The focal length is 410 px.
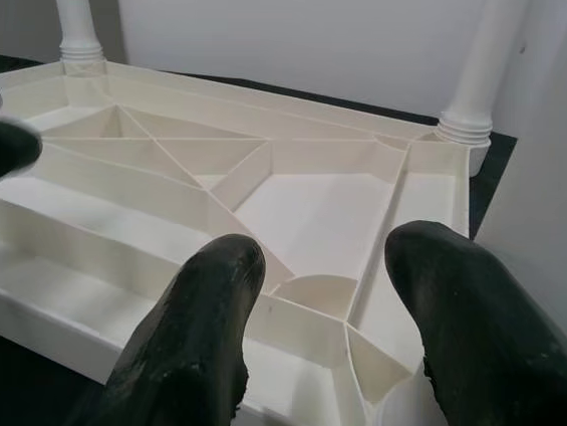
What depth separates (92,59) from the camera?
0.516 meters

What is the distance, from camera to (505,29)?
1.169 feet

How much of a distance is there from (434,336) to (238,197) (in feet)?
0.789

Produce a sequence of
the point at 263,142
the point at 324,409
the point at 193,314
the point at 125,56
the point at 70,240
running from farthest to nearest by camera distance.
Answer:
the point at 125,56 → the point at 263,142 → the point at 70,240 → the point at 324,409 → the point at 193,314

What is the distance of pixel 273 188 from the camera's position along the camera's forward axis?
13.12 inches

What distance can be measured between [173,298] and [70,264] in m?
0.184

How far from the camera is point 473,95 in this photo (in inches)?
14.90

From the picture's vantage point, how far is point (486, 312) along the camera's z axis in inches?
2.50

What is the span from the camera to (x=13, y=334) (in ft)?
0.621

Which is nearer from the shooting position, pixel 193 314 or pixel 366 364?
pixel 193 314

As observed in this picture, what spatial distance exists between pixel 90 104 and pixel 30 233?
1.050 feet

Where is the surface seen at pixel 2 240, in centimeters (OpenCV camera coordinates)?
(-16.0, 1.6, 23.3)

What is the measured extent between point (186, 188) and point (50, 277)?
0.300 feet

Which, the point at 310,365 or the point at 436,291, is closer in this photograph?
the point at 436,291

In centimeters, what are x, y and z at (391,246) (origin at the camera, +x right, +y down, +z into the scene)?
(2.6, 0.8, 9.8)

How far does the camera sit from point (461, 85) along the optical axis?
0.388m

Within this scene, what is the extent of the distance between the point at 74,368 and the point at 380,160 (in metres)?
0.286

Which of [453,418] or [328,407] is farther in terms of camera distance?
[328,407]

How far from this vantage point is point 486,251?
0.075 m

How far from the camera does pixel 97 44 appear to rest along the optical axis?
52.3cm

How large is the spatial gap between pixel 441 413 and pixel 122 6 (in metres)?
0.746

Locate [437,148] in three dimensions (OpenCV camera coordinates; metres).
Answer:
(0.141, -0.060, 0.368)

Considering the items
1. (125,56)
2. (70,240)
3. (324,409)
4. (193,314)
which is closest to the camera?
(193,314)
